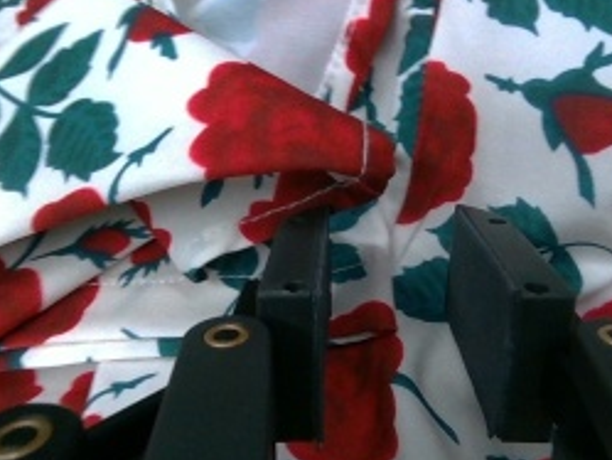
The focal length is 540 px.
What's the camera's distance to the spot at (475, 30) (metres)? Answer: 0.105 metres
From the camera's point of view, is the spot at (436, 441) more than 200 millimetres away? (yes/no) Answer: no
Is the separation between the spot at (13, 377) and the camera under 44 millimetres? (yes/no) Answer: no
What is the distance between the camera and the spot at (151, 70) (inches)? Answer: 4.3 inches
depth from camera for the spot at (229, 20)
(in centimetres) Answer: 12.3 centimetres
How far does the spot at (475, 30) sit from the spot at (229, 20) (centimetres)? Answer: 5.5 centimetres
